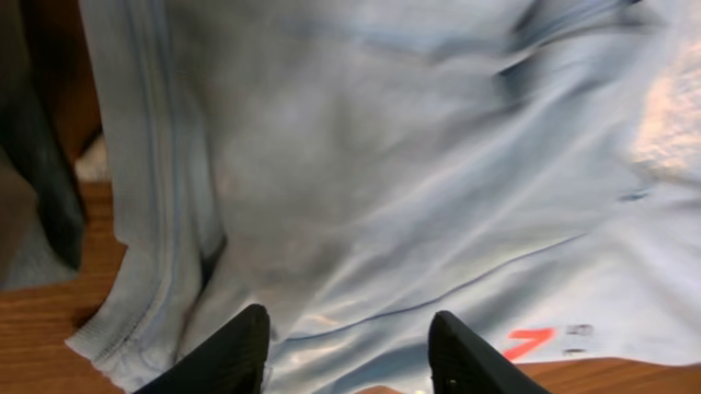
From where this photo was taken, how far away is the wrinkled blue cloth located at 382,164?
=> About 15.2 cm.
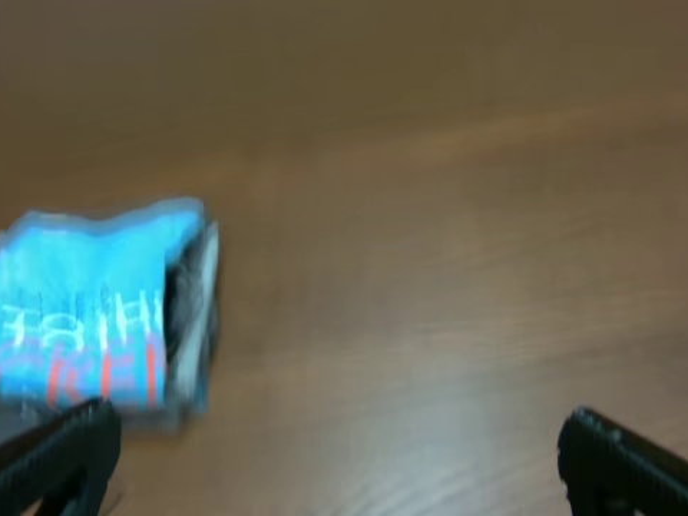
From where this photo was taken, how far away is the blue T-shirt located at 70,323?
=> About 46.5 cm.
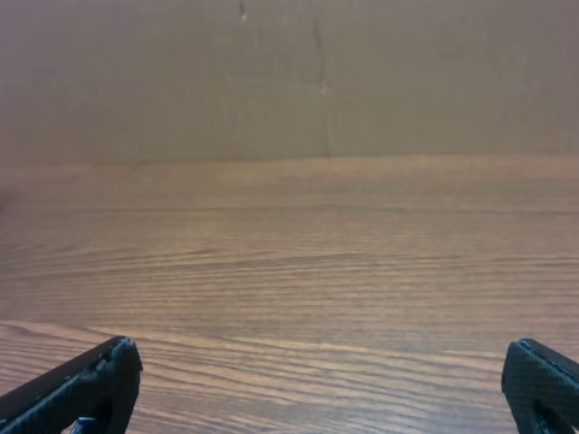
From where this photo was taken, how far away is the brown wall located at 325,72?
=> About 55.3 cm.
